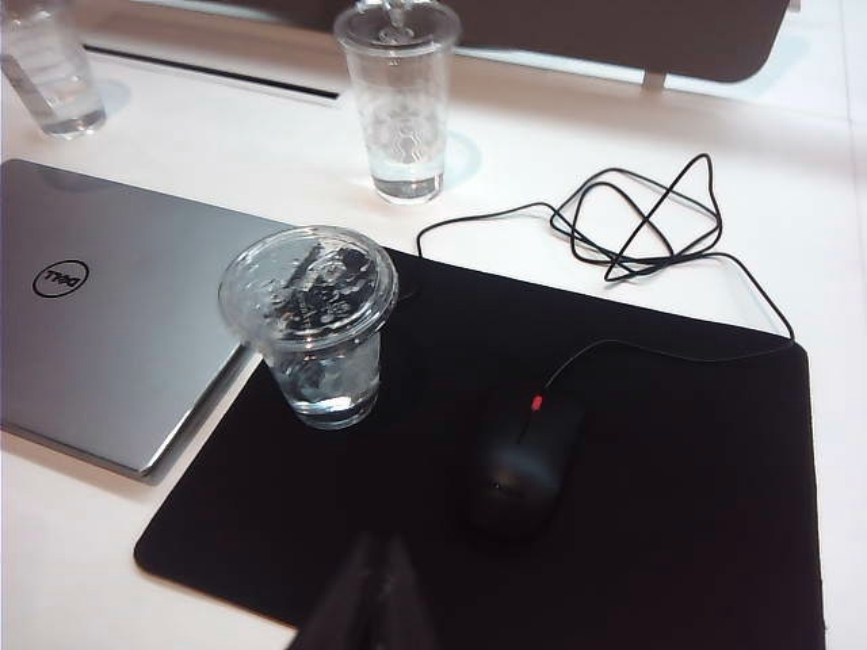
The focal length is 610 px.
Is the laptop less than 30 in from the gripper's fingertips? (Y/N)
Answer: Y
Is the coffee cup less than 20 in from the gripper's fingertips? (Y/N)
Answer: Y
